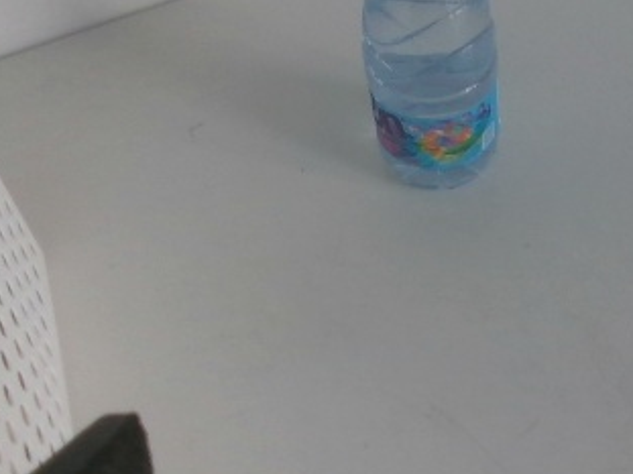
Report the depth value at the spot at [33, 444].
36.8 centimeters

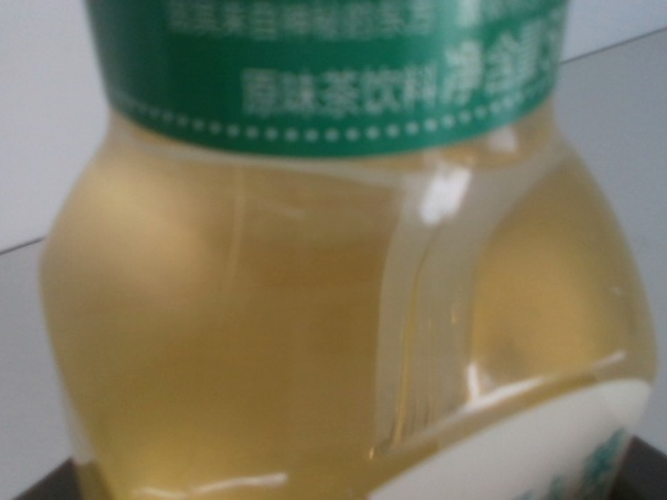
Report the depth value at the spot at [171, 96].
29.4 centimeters

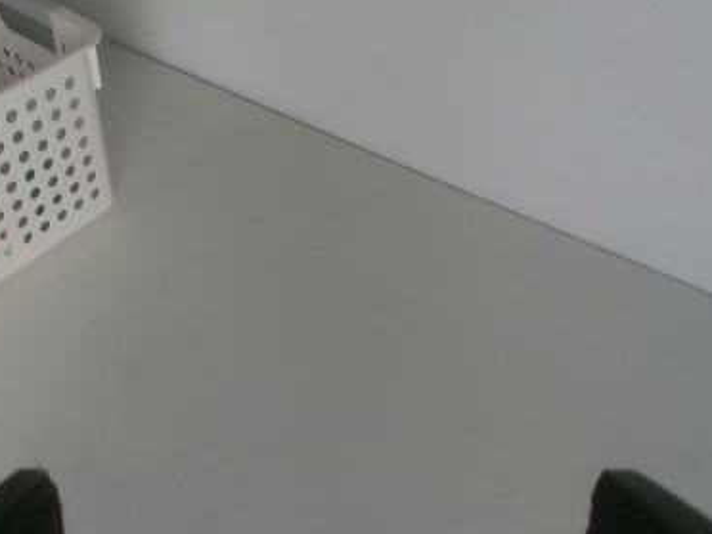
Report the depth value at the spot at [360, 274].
62.2 centimeters

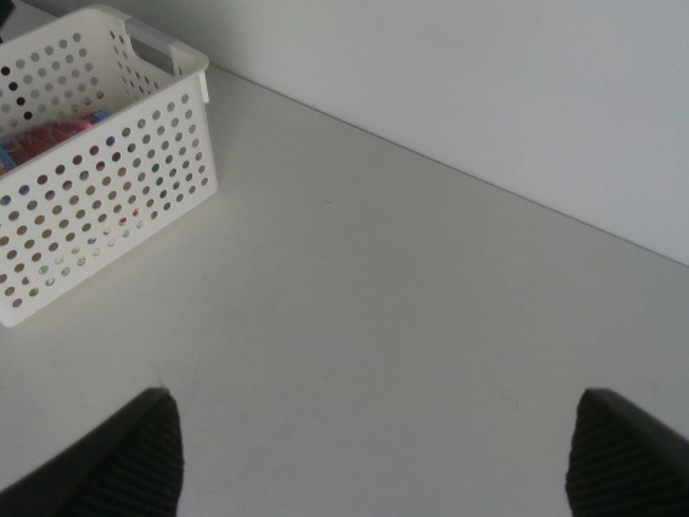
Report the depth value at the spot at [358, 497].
45.7 centimeters

